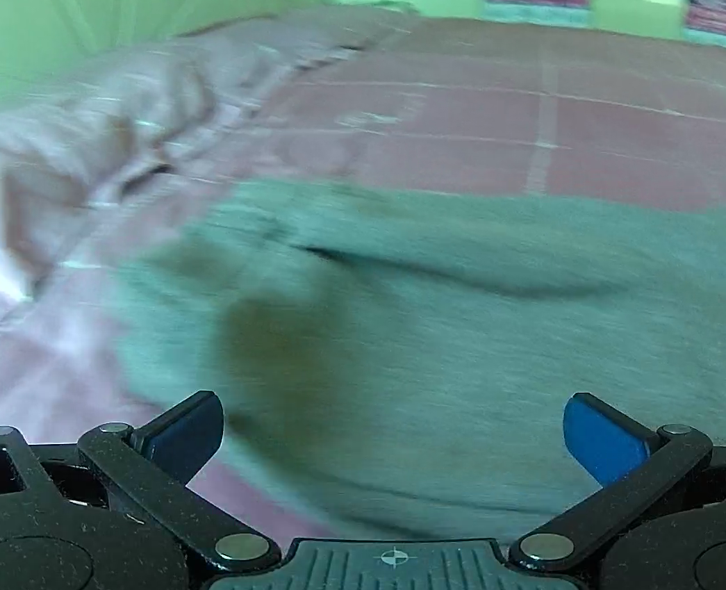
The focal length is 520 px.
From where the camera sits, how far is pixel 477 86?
0.616 meters

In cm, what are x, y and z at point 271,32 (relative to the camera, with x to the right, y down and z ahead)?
(-16.9, -46.4, 84.3)

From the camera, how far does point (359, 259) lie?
240mm

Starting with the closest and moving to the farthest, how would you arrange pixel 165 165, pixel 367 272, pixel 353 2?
pixel 367 272
pixel 165 165
pixel 353 2

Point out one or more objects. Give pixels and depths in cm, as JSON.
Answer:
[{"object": "pink checked bedspread", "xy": [604, 126], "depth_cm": 49.5}, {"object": "rumpled pink pillow", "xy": [48, 167], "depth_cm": 39.2}, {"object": "grey-green pants", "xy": [535, 334], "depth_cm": 21.7}]

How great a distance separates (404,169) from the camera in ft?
1.390

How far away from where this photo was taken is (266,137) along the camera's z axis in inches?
20.71

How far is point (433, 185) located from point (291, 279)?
20.2 centimetres

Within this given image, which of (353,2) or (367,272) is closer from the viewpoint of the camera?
(367,272)

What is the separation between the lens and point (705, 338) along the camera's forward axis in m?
0.207

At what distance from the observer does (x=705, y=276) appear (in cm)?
23.9

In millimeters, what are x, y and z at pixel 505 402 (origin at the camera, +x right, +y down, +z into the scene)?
(53, 41, 189)

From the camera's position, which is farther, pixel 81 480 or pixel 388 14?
pixel 388 14

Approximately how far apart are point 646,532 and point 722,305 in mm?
220

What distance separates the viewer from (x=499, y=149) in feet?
1.481

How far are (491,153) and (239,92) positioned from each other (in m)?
0.377

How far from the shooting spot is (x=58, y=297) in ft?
0.983

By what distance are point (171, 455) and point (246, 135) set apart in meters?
0.489
